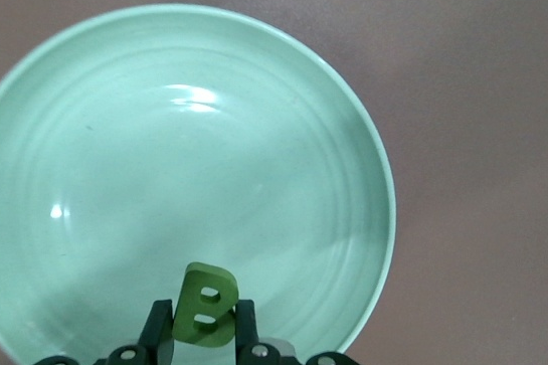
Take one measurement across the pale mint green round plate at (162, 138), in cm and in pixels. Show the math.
True span ≈ 14.0 cm
Opposite edges: (168, 5), (176, 298)
Span in the image = √((176 − 168)² + (298 − 5)²) = 293 px
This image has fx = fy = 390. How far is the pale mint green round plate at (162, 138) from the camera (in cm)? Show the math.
Distance = focal length × true span ÷ span in the image = 390 × 14.0 ÷ 293 = 18.6 cm
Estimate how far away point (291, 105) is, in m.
0.18
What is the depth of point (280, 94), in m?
0.18
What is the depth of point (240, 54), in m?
0.17
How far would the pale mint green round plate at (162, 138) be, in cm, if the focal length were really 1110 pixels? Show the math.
Distance = focal length × true span ÷ span in the image = 1110 × 14.0 ÷ 293 = 53.0 cm
